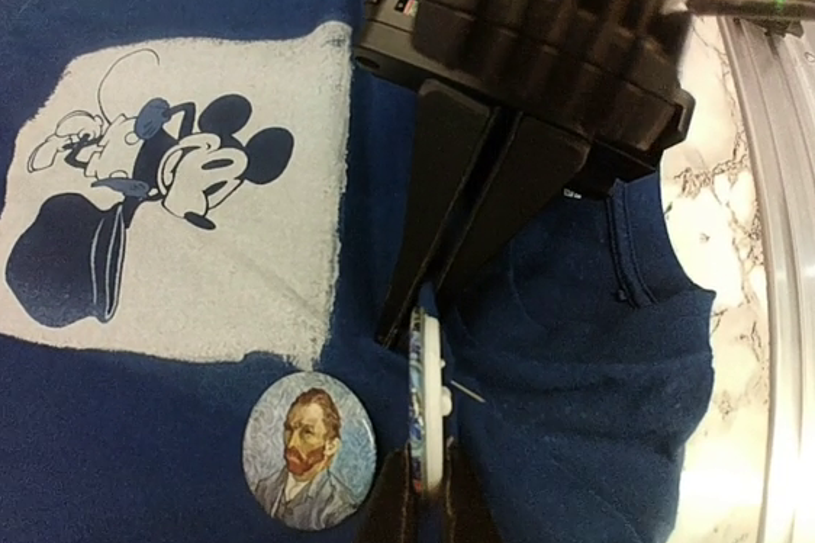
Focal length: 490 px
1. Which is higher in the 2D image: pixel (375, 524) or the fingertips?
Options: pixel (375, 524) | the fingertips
the fingertips
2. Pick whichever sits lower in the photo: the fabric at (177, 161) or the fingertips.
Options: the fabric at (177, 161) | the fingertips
the fingertips
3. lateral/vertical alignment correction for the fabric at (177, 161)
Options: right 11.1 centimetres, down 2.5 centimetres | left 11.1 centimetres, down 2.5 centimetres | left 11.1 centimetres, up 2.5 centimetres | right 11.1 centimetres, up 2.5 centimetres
left 11.1 centimetres, up 2.5 centimetres
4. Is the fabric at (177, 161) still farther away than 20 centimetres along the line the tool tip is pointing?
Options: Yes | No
No
